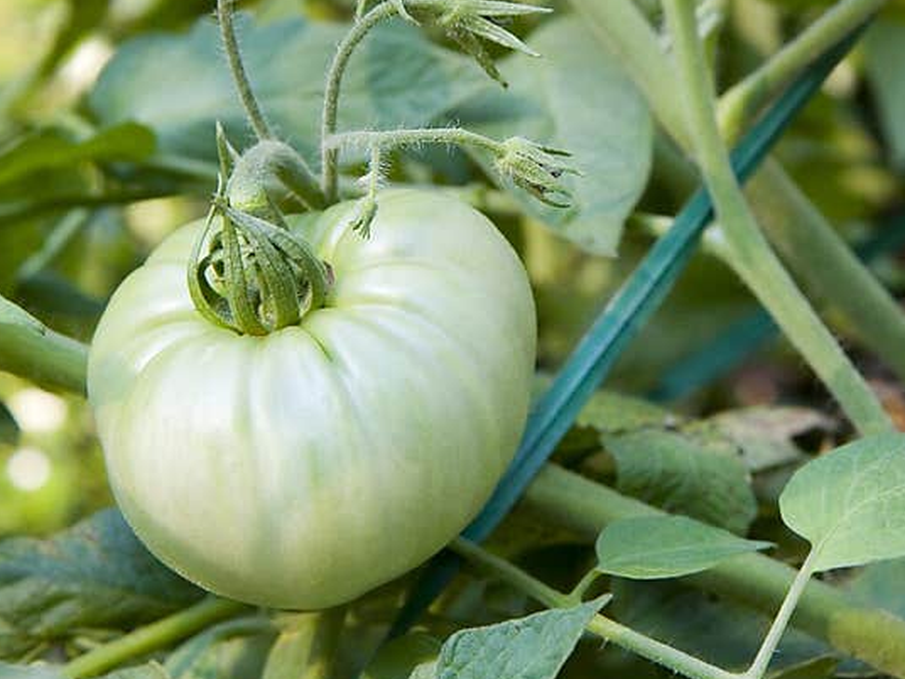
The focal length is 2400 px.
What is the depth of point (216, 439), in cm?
36.8
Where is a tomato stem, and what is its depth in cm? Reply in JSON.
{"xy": [606, 624], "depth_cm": 40.1}
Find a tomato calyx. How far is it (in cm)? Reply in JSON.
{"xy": [254, 272], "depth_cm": 38.0}
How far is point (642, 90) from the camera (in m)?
0.52
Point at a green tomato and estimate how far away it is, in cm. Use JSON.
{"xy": [321, 406], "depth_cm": 37.0}
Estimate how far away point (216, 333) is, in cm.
38.5
